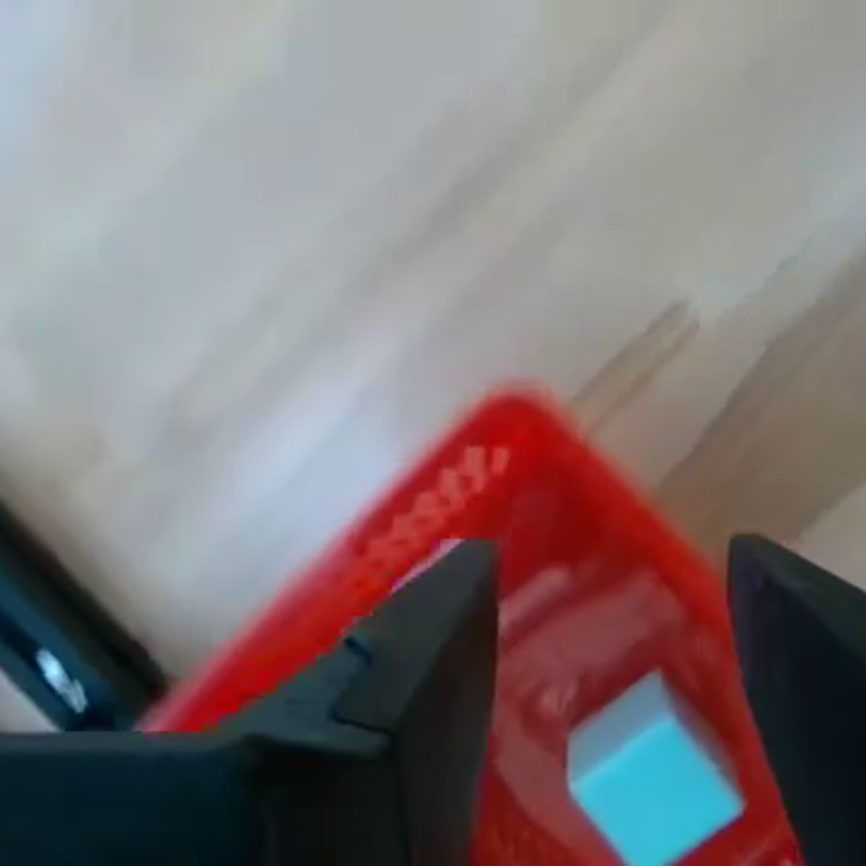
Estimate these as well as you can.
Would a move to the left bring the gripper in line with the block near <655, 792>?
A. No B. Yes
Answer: A. No
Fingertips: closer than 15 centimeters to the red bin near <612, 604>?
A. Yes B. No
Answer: A. Yes
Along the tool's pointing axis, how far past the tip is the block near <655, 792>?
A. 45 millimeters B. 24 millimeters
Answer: A. 45 millimeters
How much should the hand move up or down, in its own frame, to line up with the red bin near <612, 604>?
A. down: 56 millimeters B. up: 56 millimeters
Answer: A. down: 56 millimeters
